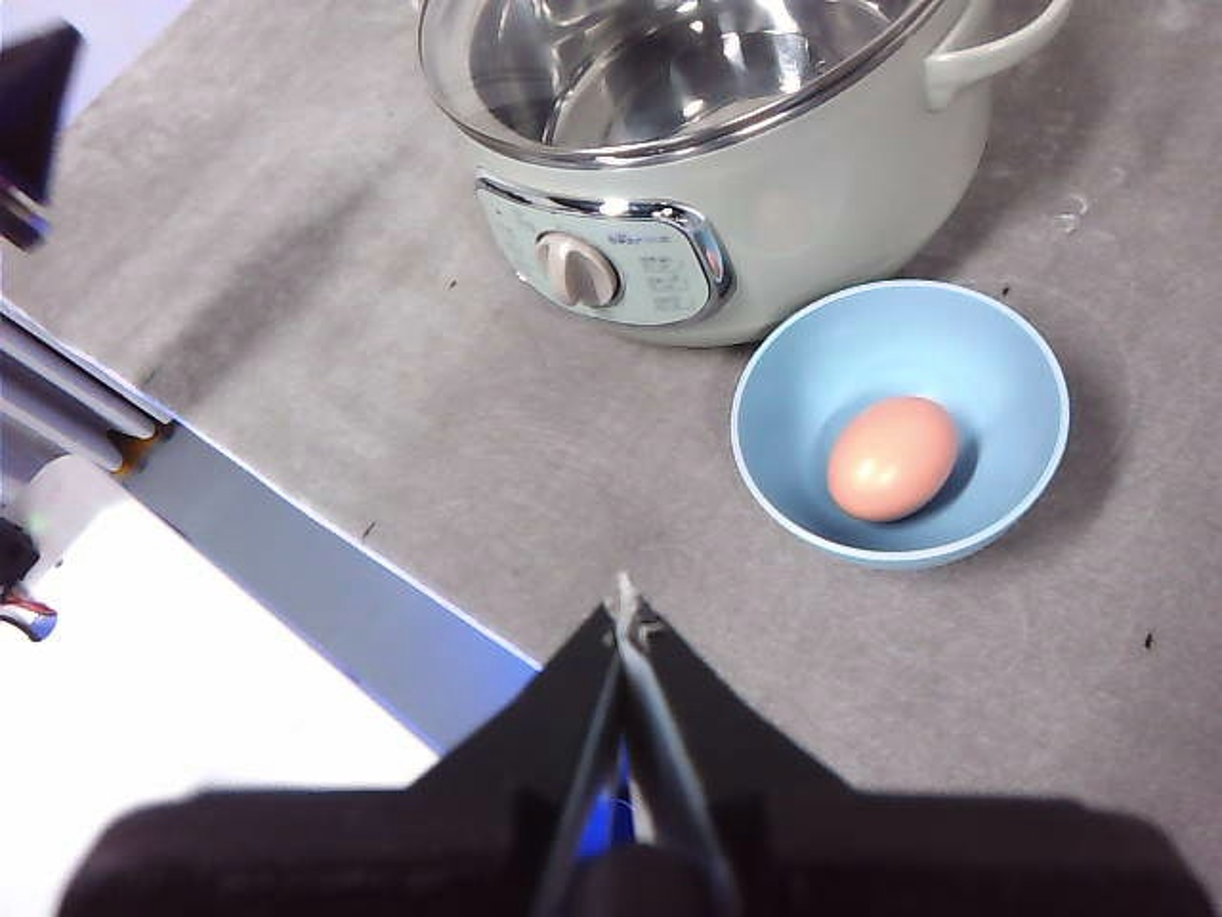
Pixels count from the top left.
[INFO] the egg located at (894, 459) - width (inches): 2.2
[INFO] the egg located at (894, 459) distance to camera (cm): 33.2
